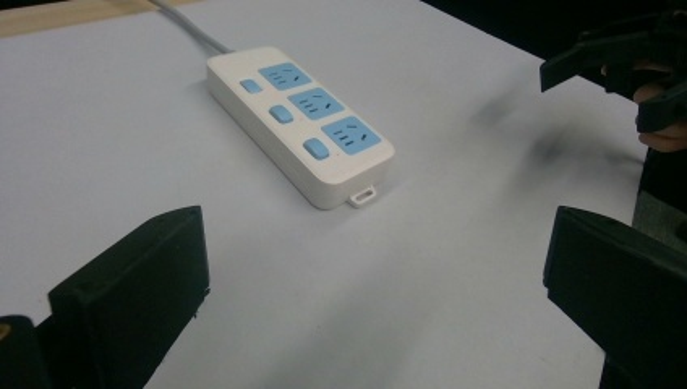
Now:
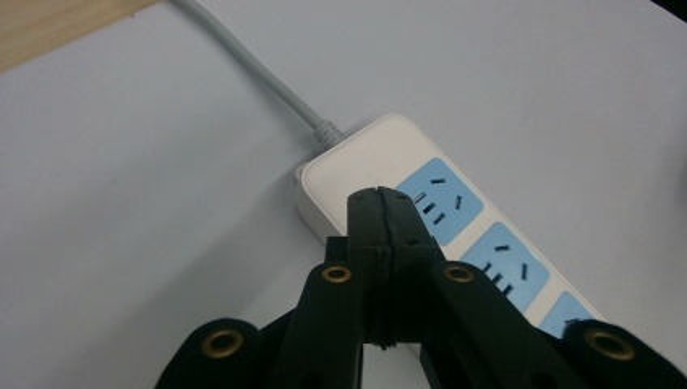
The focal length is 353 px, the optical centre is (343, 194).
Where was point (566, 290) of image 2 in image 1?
[353, 116]
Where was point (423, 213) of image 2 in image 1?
[273, 79]
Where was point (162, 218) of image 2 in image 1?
[130, 86]
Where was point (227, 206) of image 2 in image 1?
[168, 86]
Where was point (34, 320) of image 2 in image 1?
[51, 112]
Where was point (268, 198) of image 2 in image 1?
[193, 86]
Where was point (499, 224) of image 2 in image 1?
[320, 88]
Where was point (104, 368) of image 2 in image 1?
[82, 133]
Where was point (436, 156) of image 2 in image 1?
[289, 61]
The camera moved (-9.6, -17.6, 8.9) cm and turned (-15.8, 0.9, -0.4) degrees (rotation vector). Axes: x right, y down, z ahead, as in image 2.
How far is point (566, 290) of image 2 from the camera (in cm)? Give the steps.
Match in image 1: (353, 116)
Lens distortion: small
Corrected for the turn = (353, 116) rotated by (15.8, -0.9, 0.4) degrees = (349, 4)
Parallax in y = 4 - 290 = -286 px
Pixels from centre = 4 - 194 = -190 px
Depth = (focal length · move down - pixels from centre · move ahead) / parallax = (353 · (-17.6) - (-190) · 8.9) / (-286) = (-6212.8 - (-1691)) / (-286) = -4521.8 / (-286) = 15.8 cm
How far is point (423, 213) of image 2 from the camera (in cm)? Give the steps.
Match in image 1: (273, 79)
Lens distortion: small
Corrected for the turn = (273, 79) rotated by (15.8, -0.9, 0.4) degrees = (258, -44)
Parallax in y = -44 - 213 = -257 px
Pixels from centre = -44 - 194 = -238 px
Depth = (focal length · move down - pixels from centre · move ahead) / parallax = (353 · (-17.6) - (-238) · 8.9) / (-257) = (-6212.8 - (-2118.2)) / (-257) = -4094.6 / (-257) = 15.9 cm
